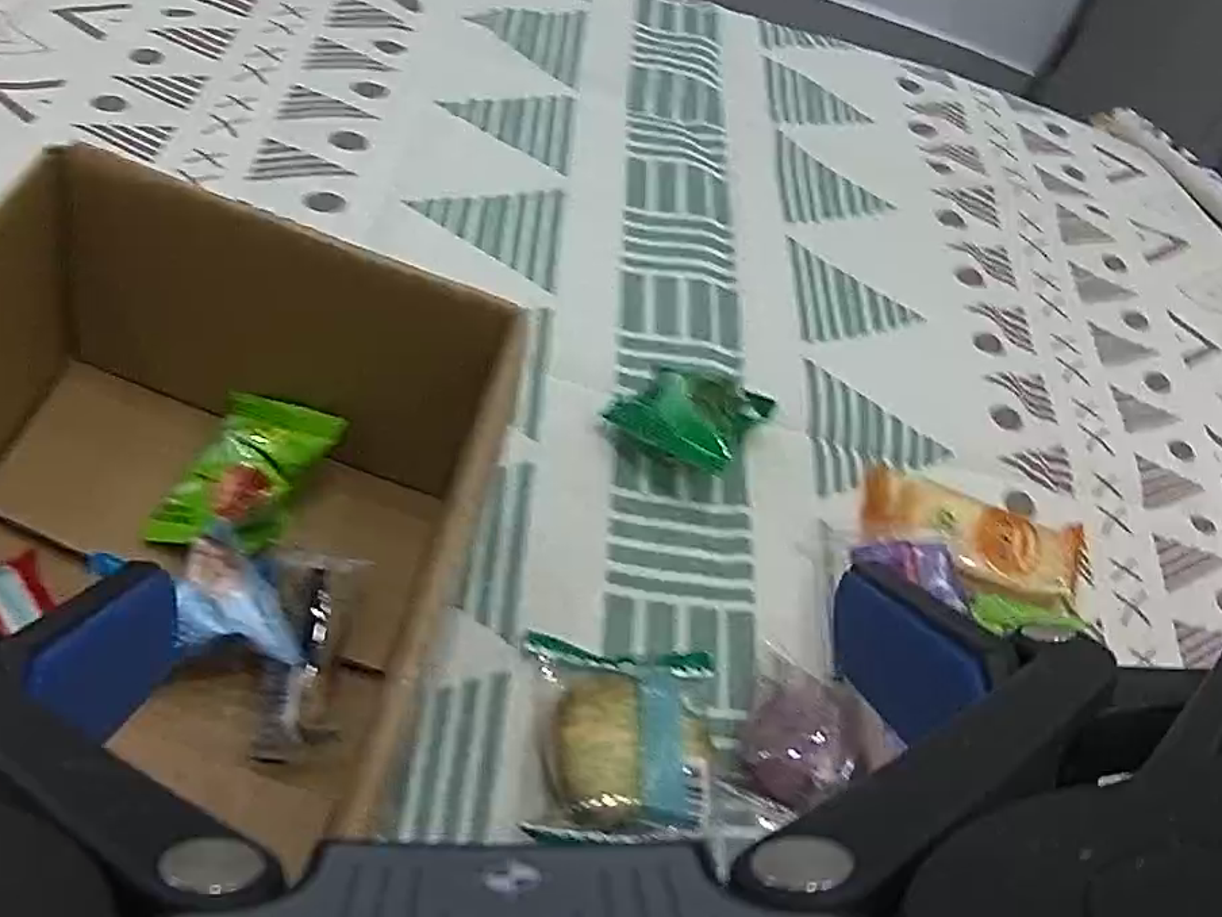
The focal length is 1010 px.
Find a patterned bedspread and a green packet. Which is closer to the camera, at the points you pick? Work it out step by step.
Patterned bedspread: pixel (964, 286), depth ≈ 48.0 cm
Green packet: pixel (243, 480), depth ≈ 29.0 cm
Compare the depths: 29.0 < 48.0
Answer: green packet
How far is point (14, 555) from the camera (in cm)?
27.9
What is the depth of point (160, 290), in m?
0.30
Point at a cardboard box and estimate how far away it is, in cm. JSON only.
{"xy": [70, 352], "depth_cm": 32.6}
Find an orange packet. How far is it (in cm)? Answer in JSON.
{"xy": [1002, 548], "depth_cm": 35.0}
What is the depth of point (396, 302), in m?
0.28
